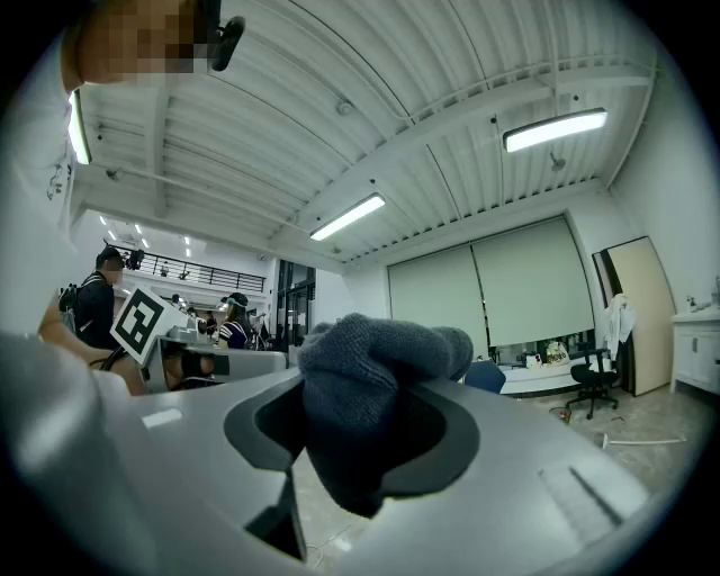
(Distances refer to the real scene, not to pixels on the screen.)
### Estimate the distance that separates the point at (370, 280) and the point at (225, 192). Reply in plain English.
The vector from the point at (370, 280) to the point at (225, 192) has a length of 3.17 m.

### Estimate the distance that separates the point at (473, 196) and the point at (294, 299). Reply in plain English.
The vector from the point at (473, 196) to the point at (294, 299) has a length of 6.59 m.

### Estimate the distance that separates the point at (228, 194) and the point at (443, 178). Reply in plain English.
The vector from the point at (228, 194) to the point at (443, 178) has a length of 2.83 m.

### delta depth the point at (329, 267) vs the point at (225, 192)? Reply in plain English.
The distance from the camera to the point at (329, 267) exceeds that to the point at (225, 192) by 2.30 m.

